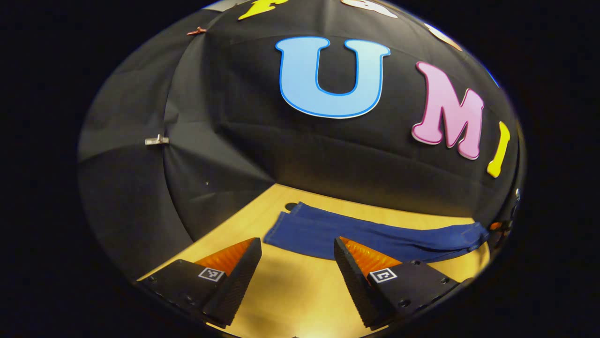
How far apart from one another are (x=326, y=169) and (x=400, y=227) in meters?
0.35

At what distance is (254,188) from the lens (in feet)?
2.12

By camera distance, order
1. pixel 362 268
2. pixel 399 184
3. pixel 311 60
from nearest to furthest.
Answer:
pixel 362 268, pixel 311 60, pixel 399 184

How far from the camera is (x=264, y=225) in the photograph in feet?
1.31

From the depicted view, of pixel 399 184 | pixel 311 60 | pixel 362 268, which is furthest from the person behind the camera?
pixel 399 184

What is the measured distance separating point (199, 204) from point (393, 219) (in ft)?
2.58

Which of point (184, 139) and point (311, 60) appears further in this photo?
point (184, 139)

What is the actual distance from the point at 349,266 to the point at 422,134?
0.42m

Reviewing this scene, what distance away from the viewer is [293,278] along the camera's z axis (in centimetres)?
23.9

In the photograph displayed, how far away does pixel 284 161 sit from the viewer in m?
0.54

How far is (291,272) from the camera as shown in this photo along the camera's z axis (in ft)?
0.83

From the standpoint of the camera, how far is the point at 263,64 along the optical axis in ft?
1.09

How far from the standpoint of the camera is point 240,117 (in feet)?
1.54

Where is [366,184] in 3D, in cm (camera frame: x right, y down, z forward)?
(23.1, 4.9, 47.6)

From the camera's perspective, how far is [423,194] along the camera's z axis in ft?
1.33

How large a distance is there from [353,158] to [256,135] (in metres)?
0.34

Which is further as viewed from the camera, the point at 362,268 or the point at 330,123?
the point at 330,123

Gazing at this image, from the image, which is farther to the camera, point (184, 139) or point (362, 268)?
point (184, 139)

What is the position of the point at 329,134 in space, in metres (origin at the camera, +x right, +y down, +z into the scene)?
(0.087, -0.119, 0.410)

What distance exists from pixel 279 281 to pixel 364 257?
0.775 feet

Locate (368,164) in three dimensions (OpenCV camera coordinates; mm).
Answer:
(211, -25, 426)

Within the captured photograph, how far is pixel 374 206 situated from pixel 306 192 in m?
0.29

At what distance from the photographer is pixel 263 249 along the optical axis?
1.028 feet
